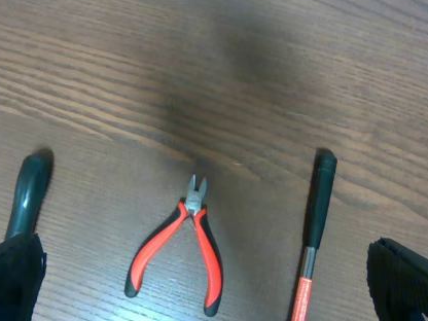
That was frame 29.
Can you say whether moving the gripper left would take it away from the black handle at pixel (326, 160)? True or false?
True
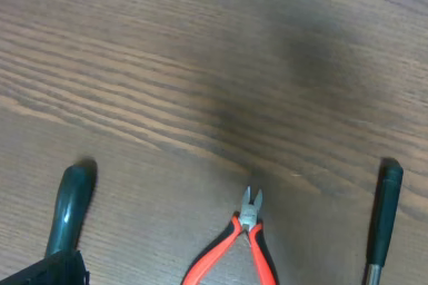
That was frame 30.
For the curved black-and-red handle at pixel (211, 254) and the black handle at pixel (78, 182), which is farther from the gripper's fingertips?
black handle
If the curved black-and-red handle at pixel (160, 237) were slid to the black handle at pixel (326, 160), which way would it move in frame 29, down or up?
up
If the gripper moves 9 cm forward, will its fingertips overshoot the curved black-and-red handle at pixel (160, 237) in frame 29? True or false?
False
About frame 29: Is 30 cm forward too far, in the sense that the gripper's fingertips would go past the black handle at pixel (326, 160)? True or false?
True
